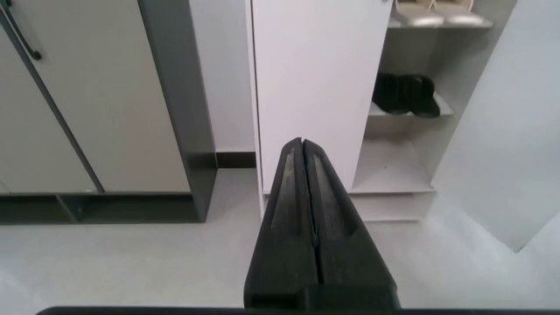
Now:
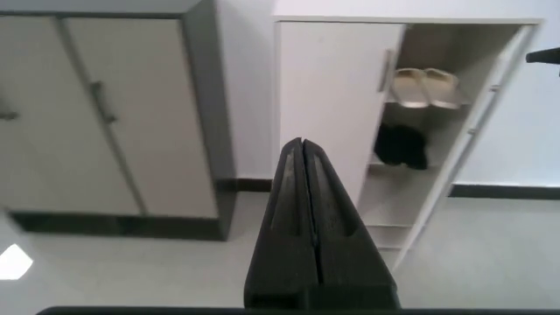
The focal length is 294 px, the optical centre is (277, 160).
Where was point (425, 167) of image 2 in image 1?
[438, 115]
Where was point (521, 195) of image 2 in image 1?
hidden
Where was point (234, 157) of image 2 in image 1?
[211, 126]
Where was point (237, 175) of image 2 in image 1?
[216, 149]
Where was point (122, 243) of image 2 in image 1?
[78, 231]
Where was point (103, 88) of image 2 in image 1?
[16, 8]
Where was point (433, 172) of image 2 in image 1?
[445, 124]
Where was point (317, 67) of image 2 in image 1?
out of view
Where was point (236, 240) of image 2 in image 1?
[217, 220]
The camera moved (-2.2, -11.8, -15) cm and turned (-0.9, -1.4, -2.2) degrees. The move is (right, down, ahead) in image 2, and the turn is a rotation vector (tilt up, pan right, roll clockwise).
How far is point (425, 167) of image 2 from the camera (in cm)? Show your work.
In image 1: (438, 115)
Lens distortion: small
Without the rotation = (438, 115) rotated by (0.9, 1.4, 2.2) degrees = (450, 116)
Disparity in y = 116 - 167 = -51 px
Pixels from centre = 116 - 160 = -44 px
Depth = (focal length * move down - pixels from centre * move ahead) / disparity = (294 * (-11.8) - (-44) * (-15)) / (-51) = (-3469.2 - 660) / (-51) = -4129.2 / (-51) = 81.0 cm
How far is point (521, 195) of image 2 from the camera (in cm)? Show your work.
In image 1: hidden, so can't triangulate
Depth by eye: about 116.9 cm
